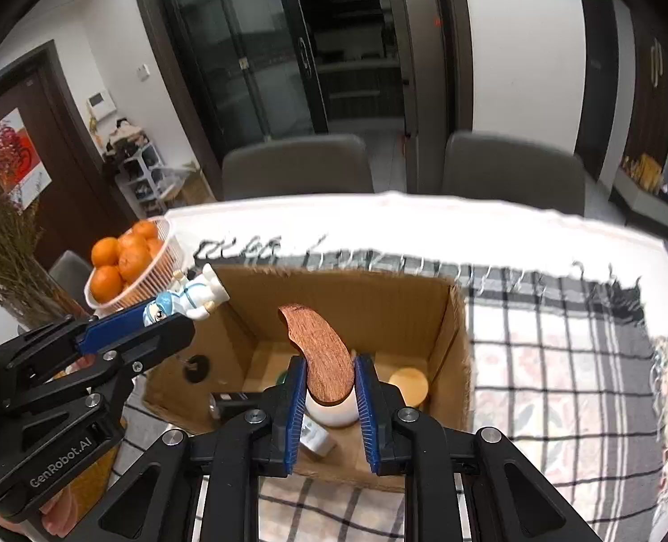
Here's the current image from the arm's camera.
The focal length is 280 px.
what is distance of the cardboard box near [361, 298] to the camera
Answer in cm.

roughly 23.4 cm

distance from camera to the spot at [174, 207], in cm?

roughly 152.2 cm

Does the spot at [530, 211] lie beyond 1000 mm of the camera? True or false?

false

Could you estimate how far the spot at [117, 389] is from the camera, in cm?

roughly 7.2 cm

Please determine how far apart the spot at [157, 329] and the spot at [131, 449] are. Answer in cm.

roughly 35.3 cm

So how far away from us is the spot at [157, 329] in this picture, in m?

roughly 0.107 m

